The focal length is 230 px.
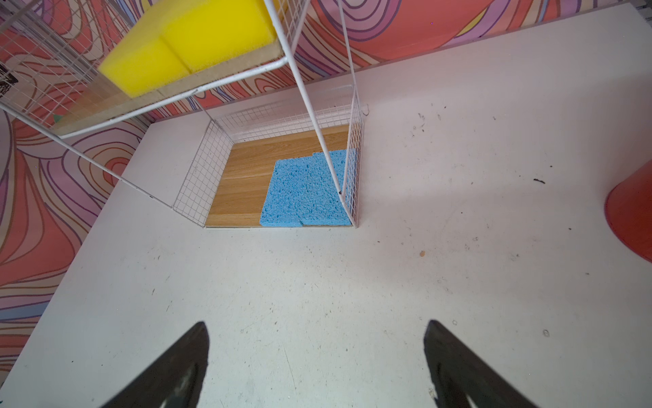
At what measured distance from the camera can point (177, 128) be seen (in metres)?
0.691

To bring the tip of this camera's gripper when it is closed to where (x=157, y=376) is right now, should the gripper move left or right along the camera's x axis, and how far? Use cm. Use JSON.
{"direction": "left", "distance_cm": 4.4}

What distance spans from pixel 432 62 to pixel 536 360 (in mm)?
453

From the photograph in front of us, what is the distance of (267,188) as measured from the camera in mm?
423

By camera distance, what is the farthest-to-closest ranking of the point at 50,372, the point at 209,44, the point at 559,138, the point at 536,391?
the point at 50,372 → the point at 559,138 → the point at 536,391 → the point at 209,44

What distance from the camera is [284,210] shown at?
14.55 inches

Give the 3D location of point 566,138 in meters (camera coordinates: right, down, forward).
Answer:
(0.329, -0.079, 0.296)

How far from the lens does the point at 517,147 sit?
31.3 cm

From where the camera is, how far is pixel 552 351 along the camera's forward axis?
217mm

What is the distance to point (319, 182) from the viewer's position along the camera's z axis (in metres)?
0.367

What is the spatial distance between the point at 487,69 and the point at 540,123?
133mm

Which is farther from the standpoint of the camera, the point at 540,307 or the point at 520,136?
the point at 520,136

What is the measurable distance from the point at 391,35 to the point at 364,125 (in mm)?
203

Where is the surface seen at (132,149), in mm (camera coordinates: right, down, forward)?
(-602, -171, 766)

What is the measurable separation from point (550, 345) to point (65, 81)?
1078 mm

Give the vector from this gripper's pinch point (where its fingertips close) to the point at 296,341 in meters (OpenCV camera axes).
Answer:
(-0.020, 0.120, 0.207)

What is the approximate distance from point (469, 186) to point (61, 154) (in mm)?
935

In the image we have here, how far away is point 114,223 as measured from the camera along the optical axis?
57.6 centimetres

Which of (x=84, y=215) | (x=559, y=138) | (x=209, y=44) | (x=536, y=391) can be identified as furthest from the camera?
(x=84, y=215)

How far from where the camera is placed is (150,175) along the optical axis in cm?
62.0

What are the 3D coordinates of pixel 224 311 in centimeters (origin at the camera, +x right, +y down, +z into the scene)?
(-13.7, 15.8, 35.7)

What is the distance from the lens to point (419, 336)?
0.258 meters

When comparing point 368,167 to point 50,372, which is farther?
point 50,372

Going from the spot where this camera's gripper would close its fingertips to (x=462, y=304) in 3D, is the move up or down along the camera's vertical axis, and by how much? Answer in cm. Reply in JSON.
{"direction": "down", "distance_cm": 5.6}

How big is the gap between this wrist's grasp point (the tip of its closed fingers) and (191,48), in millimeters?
172

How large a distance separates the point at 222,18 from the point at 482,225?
330 millimetres

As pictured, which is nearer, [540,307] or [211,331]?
[540,307]
